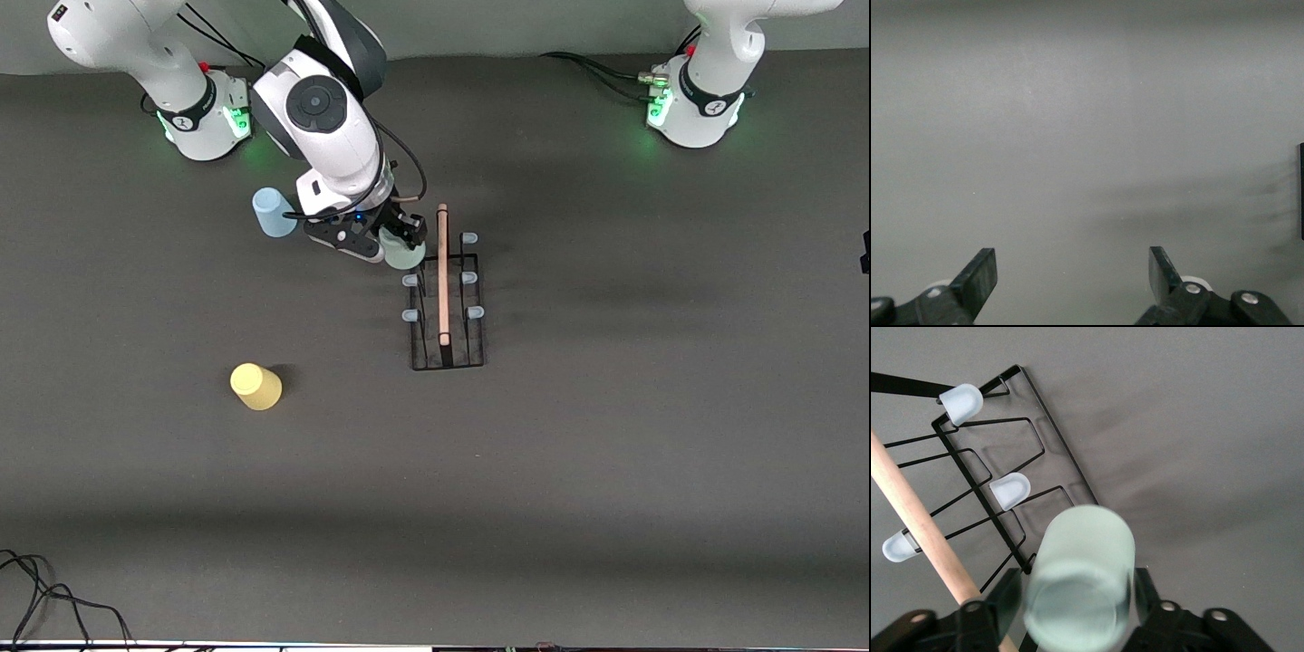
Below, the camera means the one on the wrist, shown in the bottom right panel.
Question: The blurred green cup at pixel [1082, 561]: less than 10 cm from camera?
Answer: no

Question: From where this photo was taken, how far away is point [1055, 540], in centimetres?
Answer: approx. 16.5 cm

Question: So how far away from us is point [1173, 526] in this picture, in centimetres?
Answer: approx. 32.6 cm

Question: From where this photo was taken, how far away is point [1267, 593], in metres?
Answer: approx. 0.338 m

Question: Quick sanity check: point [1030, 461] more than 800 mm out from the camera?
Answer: no

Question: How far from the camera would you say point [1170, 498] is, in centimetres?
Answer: approx. 31.7 cm

